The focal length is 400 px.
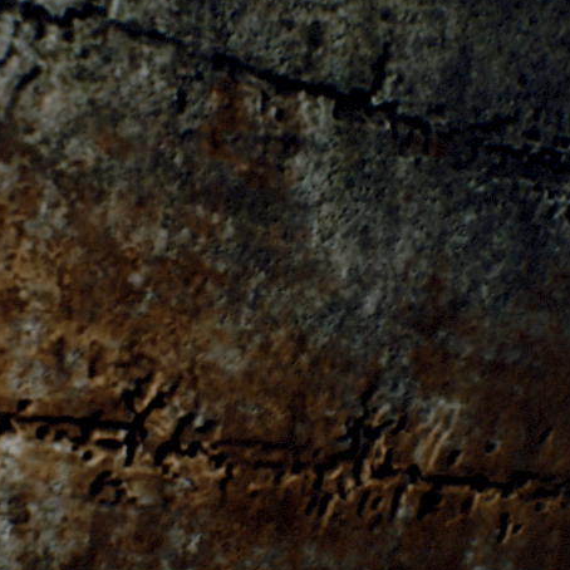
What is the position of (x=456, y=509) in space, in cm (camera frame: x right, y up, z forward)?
(19, -25, 44)

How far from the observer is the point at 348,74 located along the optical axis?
1.24 feet

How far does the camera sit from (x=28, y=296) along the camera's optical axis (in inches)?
12.5

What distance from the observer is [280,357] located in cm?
38

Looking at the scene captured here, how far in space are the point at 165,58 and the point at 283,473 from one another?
0.39 metres

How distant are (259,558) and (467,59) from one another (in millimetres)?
525

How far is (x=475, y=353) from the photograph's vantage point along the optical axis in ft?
1.42

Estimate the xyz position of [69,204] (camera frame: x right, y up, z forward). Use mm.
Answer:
(-178, 66, 323)

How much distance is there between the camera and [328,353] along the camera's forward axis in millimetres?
391

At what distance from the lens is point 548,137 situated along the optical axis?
44cm

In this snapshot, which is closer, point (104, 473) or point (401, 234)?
point (104, 473)

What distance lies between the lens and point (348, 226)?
1.27 feet

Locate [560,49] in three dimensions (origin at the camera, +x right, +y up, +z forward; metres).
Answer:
(0.27, 0.23, 0.43)

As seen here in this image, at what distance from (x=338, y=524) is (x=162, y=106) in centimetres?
43

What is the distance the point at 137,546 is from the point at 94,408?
0.46ft

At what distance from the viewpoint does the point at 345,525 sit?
1.34 ft

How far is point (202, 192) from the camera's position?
35cm

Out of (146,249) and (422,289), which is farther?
(422,289)

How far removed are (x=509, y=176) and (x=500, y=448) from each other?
0.95ft

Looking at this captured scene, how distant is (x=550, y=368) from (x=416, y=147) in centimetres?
28

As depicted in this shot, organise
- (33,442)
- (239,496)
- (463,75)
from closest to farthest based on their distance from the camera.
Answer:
(33,442), (239,496), (463,75)

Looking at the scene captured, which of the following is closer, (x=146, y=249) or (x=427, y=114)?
(x=146, y=249)

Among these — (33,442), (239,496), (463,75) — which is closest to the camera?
(33,442)
